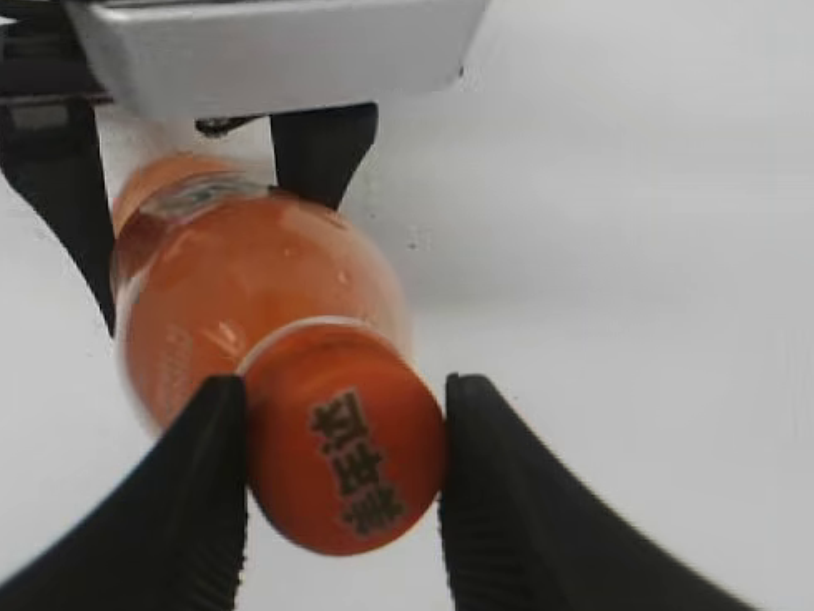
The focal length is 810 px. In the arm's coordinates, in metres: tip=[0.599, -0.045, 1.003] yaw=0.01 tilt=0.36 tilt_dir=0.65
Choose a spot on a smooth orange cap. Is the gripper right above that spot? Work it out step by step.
Smooth orange cap: pixel (351, 464)
Going straight down, the gripper lands at: (348, 444)
Error right in the image ≈ -0.003 m
Error up in the image ≈ 0.003 m
Image right, in the arm's axes = (cos(yaw), sin(yaw)) = (cos(0.01), sin(0.01)) = (1.000, 0.010)
Image up, in the arm's axes = (-sin(yaw), cos(yaw)) = (-0.010, 1.000)
Move = error right · image right + error up · image up = -0.003 · (1.000, 0.010) + 0.003 · (-0.010, 1.000) = (-0.003, 0.003) m
New position = tip + move = (0.599, -0.045) + (-0.003, 0.003) = (0.596, -0.042) m
Distance to move = √((-0.003)² + 0.003²) = 0.004 m
Lined up (within 0.02 m)? 0.004 < 0.02, so yes
